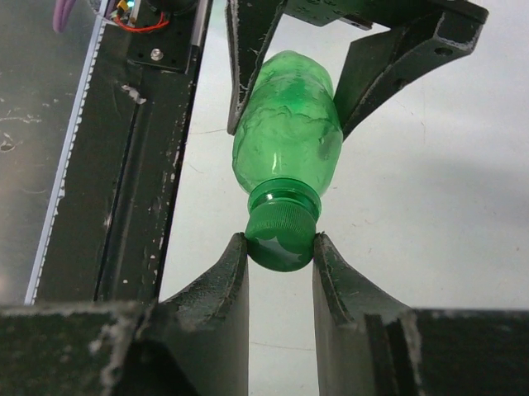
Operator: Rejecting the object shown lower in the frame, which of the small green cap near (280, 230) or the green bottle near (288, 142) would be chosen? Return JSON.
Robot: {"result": "the green bottle"}
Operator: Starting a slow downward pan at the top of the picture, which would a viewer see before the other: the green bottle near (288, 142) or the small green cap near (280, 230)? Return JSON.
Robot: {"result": "the green bottle"}
